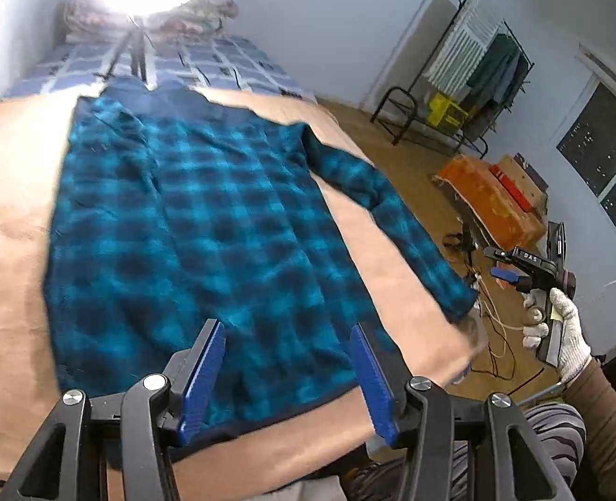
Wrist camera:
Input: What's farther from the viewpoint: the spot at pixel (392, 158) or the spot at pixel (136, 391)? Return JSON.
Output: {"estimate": "spot at pixel (392, 158)"}
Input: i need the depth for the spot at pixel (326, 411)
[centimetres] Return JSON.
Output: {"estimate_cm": 27.0}
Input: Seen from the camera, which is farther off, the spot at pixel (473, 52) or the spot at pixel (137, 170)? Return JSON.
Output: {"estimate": "spot at pixel (473, 52)"}
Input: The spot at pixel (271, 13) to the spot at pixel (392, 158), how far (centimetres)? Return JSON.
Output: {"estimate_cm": 124.2}
